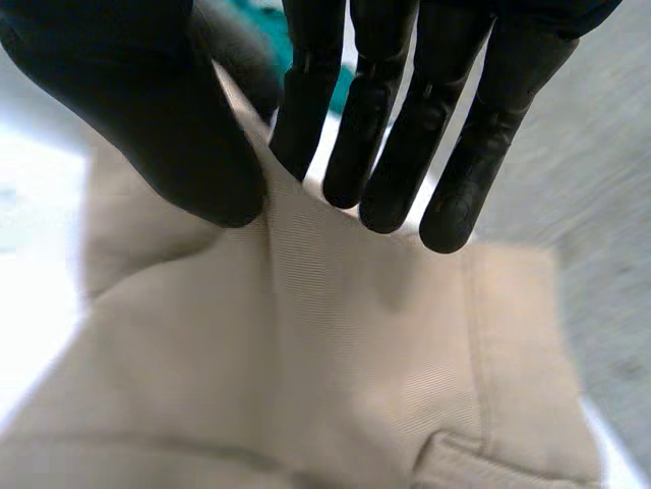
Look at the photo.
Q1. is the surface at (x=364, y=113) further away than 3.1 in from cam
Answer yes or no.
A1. Yes.

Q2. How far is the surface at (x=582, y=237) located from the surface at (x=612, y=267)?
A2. ~2.3 in.

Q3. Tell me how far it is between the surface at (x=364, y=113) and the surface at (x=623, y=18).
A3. ~27.0 in.

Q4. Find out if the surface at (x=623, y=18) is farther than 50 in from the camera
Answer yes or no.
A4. No.

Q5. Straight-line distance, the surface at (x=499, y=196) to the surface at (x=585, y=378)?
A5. ~12.5 in.

